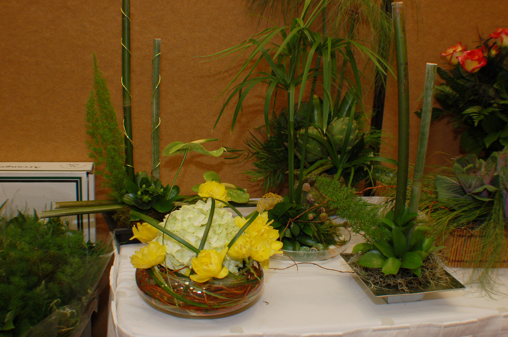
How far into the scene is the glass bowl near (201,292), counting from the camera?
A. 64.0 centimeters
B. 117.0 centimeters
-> A
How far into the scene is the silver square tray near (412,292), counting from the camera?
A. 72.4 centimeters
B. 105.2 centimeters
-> A
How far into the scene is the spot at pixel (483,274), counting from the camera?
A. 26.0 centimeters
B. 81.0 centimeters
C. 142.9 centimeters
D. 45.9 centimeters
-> B
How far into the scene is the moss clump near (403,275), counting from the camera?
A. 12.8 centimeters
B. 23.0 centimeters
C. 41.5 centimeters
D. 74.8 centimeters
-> D
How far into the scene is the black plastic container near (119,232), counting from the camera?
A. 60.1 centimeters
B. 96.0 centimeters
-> B
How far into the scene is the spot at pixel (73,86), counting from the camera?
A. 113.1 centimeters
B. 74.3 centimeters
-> A
